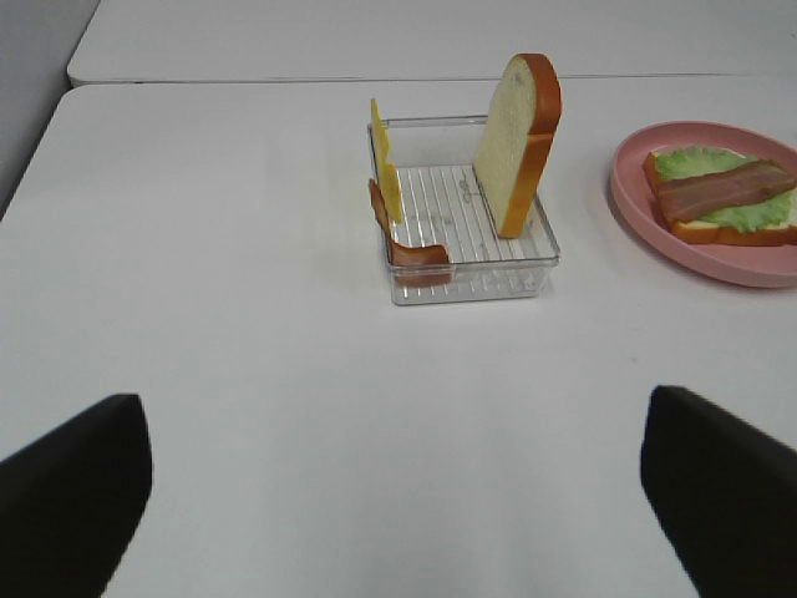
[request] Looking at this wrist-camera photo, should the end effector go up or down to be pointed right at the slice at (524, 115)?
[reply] up
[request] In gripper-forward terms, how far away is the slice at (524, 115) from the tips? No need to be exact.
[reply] 39 cm
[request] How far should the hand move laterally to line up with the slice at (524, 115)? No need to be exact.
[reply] right: 11 cm
